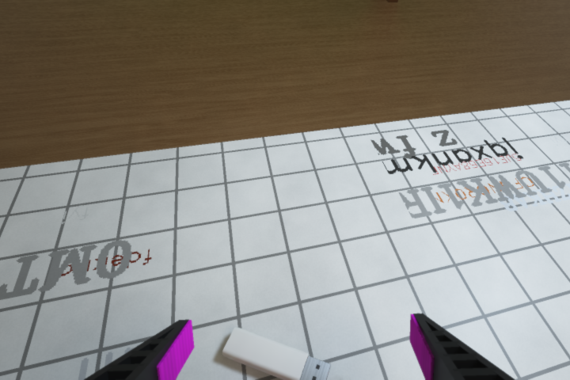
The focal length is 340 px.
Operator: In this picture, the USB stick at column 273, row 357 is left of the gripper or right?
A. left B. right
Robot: A
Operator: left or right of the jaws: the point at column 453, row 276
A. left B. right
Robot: B
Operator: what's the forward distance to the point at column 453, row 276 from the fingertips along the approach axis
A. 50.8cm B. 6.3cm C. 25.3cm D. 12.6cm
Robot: B
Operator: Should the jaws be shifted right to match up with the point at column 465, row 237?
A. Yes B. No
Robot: A
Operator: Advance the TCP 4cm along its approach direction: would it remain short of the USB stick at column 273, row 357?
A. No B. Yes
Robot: A
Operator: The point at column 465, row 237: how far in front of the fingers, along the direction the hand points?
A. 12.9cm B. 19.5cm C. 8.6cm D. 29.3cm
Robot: C
